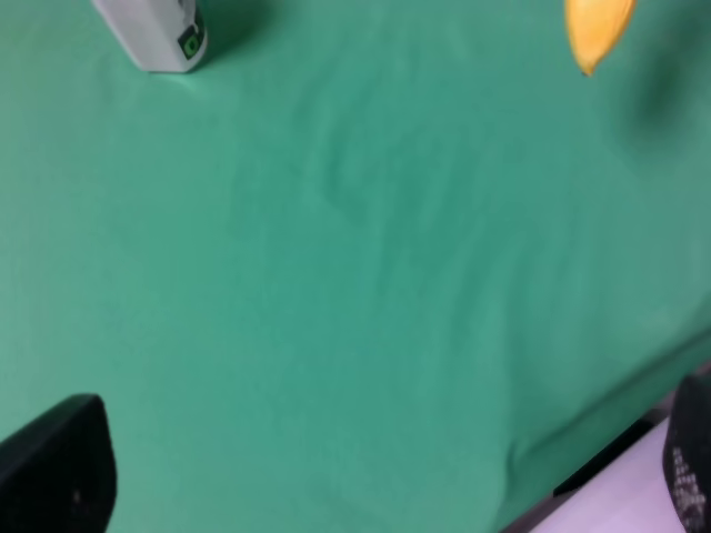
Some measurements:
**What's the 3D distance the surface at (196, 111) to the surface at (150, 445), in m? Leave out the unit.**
0.236

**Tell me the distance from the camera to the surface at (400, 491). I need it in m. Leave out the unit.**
0.430

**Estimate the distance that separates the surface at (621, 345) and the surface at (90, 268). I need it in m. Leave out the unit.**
0.361

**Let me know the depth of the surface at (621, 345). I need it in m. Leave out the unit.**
0.444

